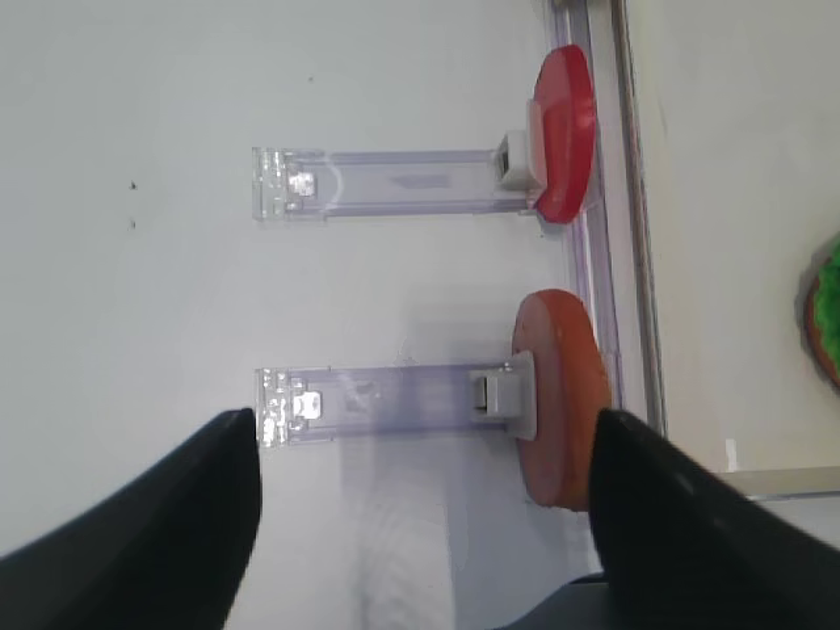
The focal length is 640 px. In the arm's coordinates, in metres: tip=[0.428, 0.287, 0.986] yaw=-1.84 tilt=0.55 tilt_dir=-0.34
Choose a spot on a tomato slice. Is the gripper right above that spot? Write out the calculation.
Tomato slice: pixel (568, 127)
Where the gripper would land: (403, 414)
Offset right in the image ≈ 0.071 m
Offset up in the image ≈ 0.123 m
Image right, in the arm's axes = (cos(yaw), sin(yaw)) = (cos(-1.84), sin(-1.84)) = (-0.266, -0.964)
Image up, in the arm's axes = (-sin(yaw), cos(yaw)) = (0.964, -0.266)
Move = offset right · image right + offset up · image up = 0.071 · (-0.266, -0.964) + 0.123 · (0.964, -0.266) = (0.100, -0.101) m
Target = tip + move = (0.428, 0.287) + (0.100, -0.101) = (0.528, 0.186) m
Length of the move = √(0.100² + (-0.101)²) = 0.142 m
Lined up (within 0.02 m)? 0.142 ≥ 0.02, so no
